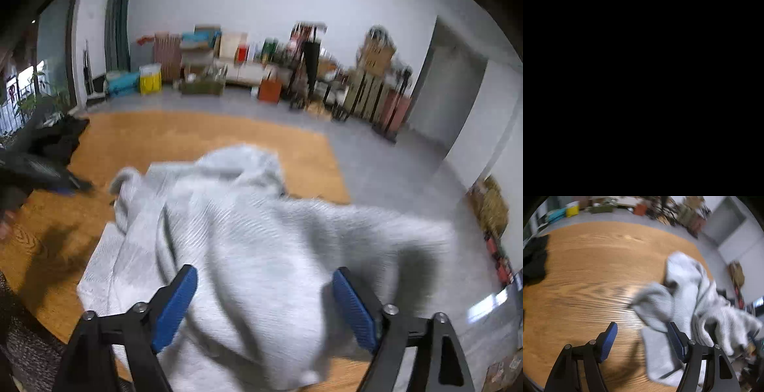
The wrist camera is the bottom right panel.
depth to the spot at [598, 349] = 6.1 cm
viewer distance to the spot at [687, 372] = 3.9 cm
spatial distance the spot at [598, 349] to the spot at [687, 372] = 6.8 cm
